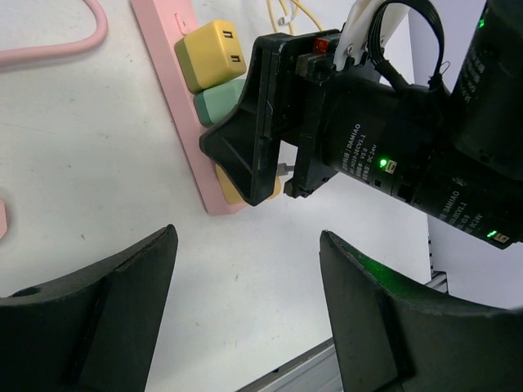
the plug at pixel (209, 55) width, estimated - 5 centimetres
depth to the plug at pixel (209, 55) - 24 centimetres
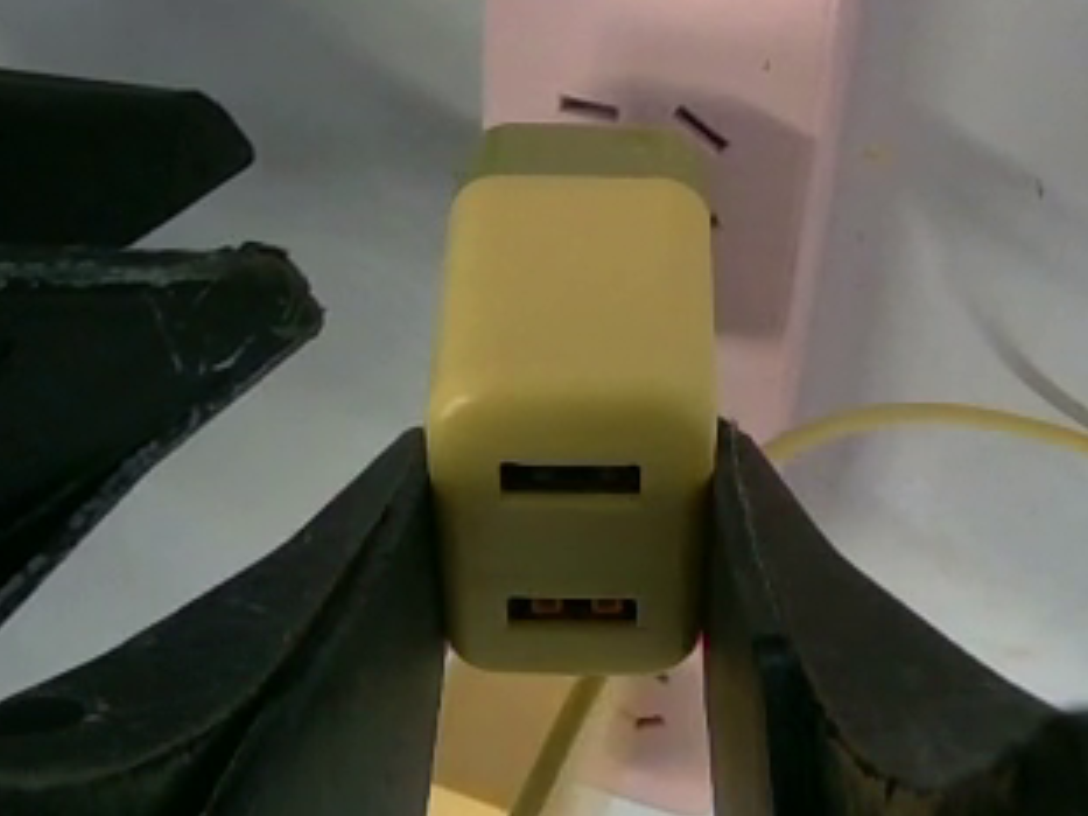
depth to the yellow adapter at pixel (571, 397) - 12 centimetres
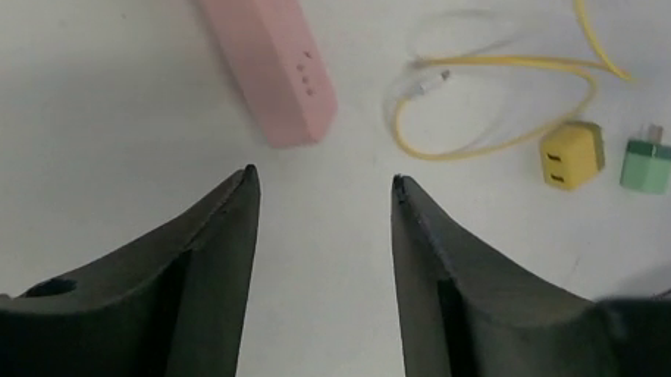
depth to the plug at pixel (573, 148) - 43 centimetres
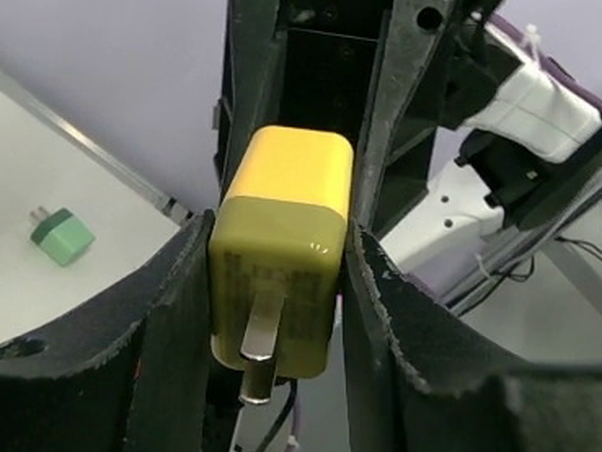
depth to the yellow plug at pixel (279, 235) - 13 centimetres
